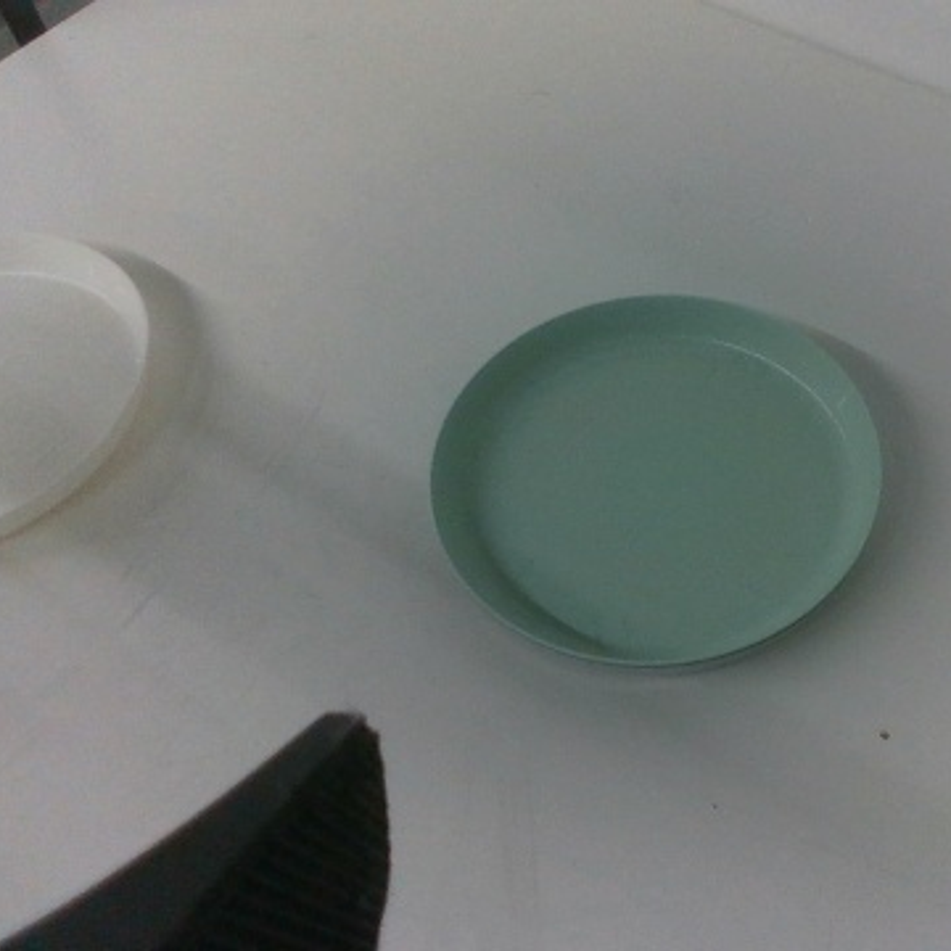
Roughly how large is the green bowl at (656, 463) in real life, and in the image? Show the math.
Physical span: about 18.6 cm
Edges: (431, 480), (880, 480)
Span in pixels = 880 - 431 = 449 px
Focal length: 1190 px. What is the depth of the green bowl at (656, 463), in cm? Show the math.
Depth = focal length * physical span / span in pixels = 1190 * 18.6 / 449 = 49.3 cm
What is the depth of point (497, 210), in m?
0.62
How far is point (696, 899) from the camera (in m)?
0.41
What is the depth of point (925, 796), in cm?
42.2
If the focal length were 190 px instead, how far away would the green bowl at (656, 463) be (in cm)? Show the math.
Depth = focal length * physical span / span in pixels = 190 * 18.6 / 449 = 7.9 cm
